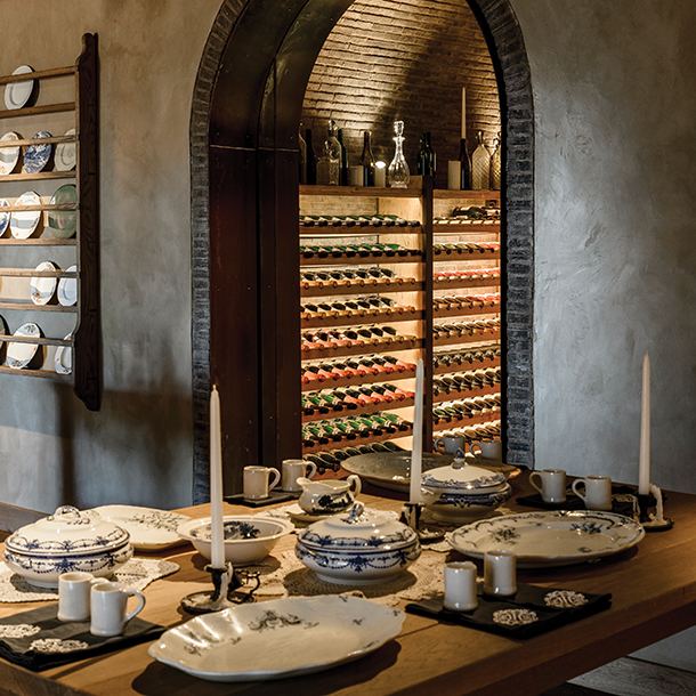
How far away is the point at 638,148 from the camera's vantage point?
10.5 ft

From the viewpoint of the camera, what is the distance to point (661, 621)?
169 centimetres

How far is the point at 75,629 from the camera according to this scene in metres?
1.51

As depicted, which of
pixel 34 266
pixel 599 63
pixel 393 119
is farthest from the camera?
pixel 393 119

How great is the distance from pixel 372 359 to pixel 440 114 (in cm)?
232

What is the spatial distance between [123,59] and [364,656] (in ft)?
13.8

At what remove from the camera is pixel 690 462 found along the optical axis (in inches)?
123

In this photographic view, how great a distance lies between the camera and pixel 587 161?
332 cm

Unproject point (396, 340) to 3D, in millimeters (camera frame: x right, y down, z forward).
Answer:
(312, -48, 6066)

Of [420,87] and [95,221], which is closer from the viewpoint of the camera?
[95,221]

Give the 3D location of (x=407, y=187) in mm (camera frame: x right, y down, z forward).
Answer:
(392, -1050, 6184)

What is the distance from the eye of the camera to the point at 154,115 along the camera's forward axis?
189 inches

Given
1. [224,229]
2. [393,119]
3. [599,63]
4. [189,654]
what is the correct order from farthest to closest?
[393,119], [224,229], [599,63], [189,654]

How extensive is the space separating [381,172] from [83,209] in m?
2.00

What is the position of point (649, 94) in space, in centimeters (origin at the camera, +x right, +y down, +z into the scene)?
(101, -85, 316)

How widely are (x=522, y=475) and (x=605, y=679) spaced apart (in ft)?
3.10

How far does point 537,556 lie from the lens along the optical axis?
5.90 ft

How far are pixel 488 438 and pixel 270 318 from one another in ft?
8.77

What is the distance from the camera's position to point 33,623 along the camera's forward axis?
1.53m

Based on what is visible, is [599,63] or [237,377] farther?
[237,377]

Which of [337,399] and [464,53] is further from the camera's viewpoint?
[464,53]

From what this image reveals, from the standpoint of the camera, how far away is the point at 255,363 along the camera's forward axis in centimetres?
473

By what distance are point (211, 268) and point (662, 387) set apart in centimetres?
226
